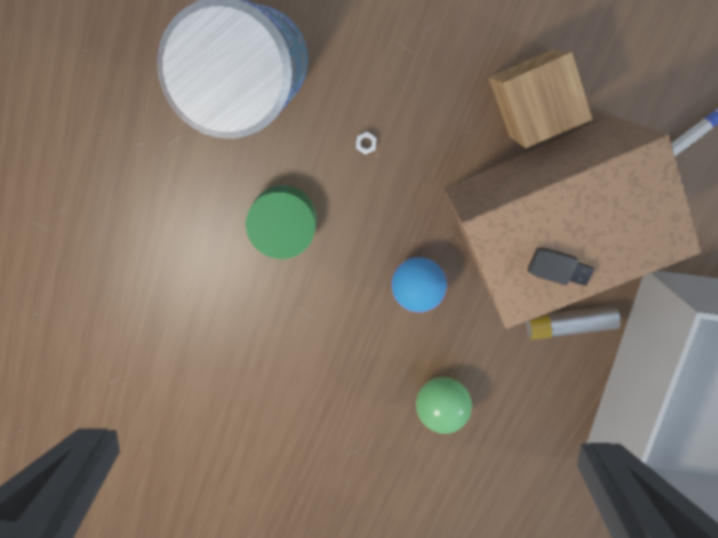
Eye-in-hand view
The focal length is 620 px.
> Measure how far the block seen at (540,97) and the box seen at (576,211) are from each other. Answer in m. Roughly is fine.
about 0.07 m
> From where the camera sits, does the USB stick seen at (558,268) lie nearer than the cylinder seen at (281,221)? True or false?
true
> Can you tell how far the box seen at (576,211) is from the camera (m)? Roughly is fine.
about 0.37 m
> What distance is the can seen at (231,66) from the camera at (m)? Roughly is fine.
about 0.30 m
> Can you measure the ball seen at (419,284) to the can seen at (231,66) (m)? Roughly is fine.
about 0.20 m
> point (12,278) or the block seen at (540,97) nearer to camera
the block seen at (540,97)
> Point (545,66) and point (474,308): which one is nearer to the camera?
point (545,66)
